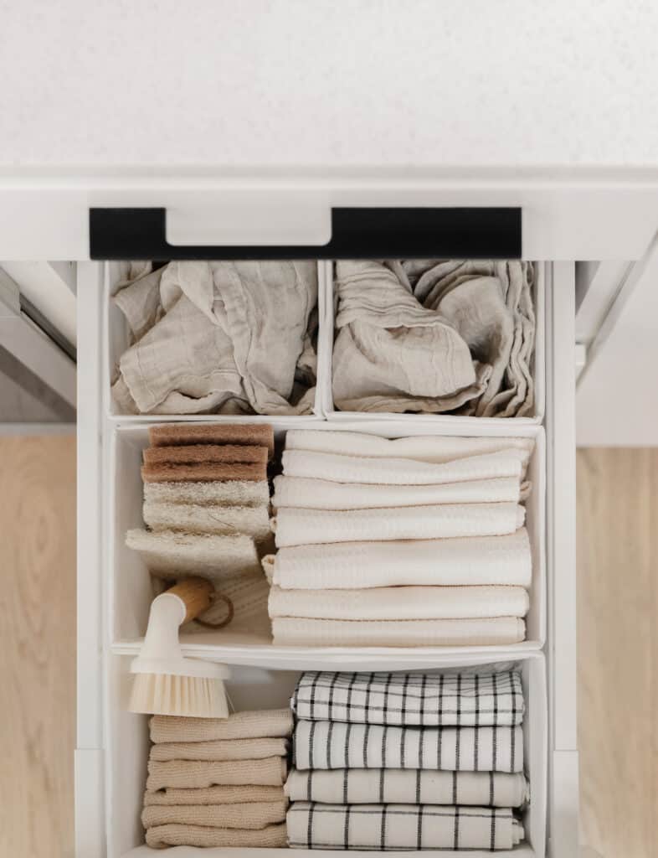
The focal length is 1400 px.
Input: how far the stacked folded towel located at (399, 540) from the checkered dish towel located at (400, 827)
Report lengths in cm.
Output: 18.3 cm
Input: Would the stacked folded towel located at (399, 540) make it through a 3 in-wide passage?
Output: no
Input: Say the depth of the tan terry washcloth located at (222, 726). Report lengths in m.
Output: 0.929 m
